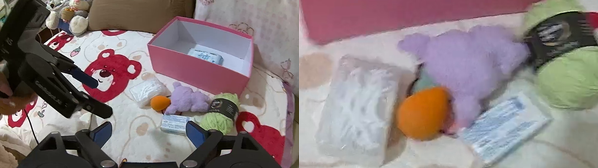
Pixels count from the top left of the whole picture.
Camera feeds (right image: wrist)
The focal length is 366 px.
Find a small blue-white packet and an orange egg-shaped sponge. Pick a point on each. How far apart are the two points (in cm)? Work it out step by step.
Small blue-white packet: pixel (504, 134), depth ~ 33.8 cm
Orange egg-shaped sponge: pixel (424, 111), depth ~ 31.6 cm
Offset across the image ~ 7.5 cm
Depth offset = 33.8 - 31.6 = 2.2 cm
Distance = sqrt(offset across the image**2 + depth offset**2) = sqrt(7.5**2 + 2.2**2) = 7.8 cm
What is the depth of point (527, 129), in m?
0.35
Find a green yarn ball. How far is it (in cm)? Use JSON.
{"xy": [571, 59], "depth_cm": 34.1}
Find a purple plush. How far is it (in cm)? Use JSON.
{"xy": [462, 65], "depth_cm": 33.6}
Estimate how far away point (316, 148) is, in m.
0.31
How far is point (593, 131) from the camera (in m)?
0.38
